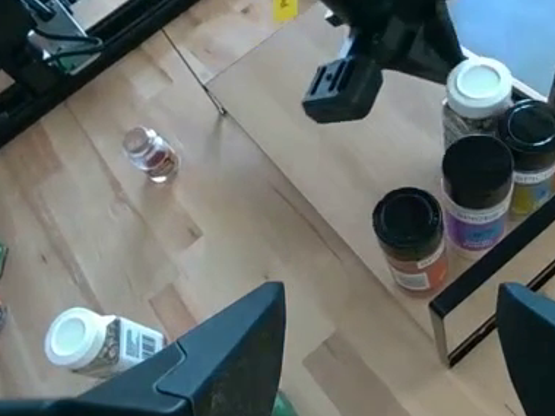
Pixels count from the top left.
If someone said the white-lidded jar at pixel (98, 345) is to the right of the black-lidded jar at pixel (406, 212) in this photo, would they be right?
no
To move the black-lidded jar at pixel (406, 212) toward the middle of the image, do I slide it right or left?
left
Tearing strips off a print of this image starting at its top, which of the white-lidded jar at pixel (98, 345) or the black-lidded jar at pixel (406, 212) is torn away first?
the black-lidded jar
